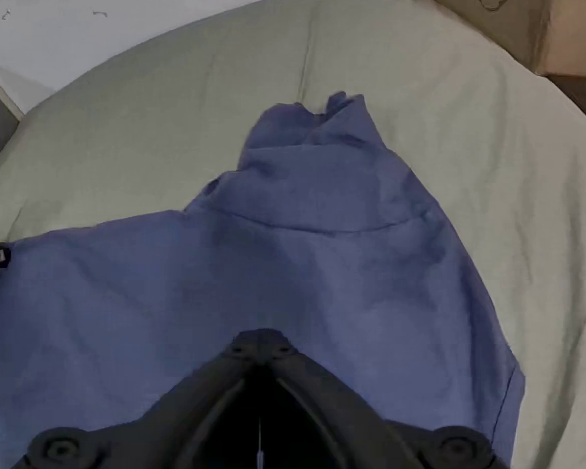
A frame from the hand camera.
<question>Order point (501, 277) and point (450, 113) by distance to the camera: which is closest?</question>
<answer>Between point (501, 277) and point (450, 113), the one closer to the camera is point (501, 277).</answer>
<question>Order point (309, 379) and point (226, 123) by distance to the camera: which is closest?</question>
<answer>Between point (309, 379) and point (226, 123), the one closer to the camera is point (309, 379).</answer>
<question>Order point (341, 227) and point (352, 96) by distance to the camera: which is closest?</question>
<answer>Between point (341, 227) and point (352, 96), the one closer to the camera is point (341, 227).</answer>
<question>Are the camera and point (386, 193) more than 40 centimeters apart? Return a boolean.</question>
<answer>False</answer>
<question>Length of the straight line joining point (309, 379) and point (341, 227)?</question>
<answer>The real-world distance between point (309, 379) and point (341, 227) is approximately 15.6 centimeters.</answer>
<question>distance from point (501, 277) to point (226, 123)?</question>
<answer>The actual distance between point (501, 277) and point (226, 123) is close to 33.5 centimeters.</answer>
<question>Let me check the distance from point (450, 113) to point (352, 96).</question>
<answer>The segment joining point (450, 113) and point (352, 96) has a length of 11.8 centimeters.</answer>
